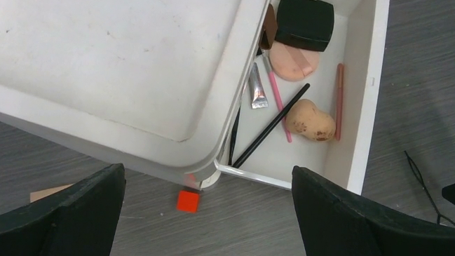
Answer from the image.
If a hook dragged the black compact located at 304,13 horizontally until it reached the nearer side edge of the picture, would it move left or right? -> right
Along the image's horizontal, which way should someone push the small red cube located at 188,198 to move it toward the black compact located at 304,13, right or left? -> right
With a dark bar growing down from the image's top, would the small red cube located at 188,198 stay uncovered longer than the thin black pencil located at 281,115? -> yes
If you slide a sheet of paper up over the printed photo from its bottom edge, which of the black compact located at 304,13 or the small red cube located at 188,198 gets hidden first? -> the small red cube
If the small red cube located at 188,198 tows the thin black pencil located at 281,115 behind it, which way is the pair heading in the image, left or right? -> left
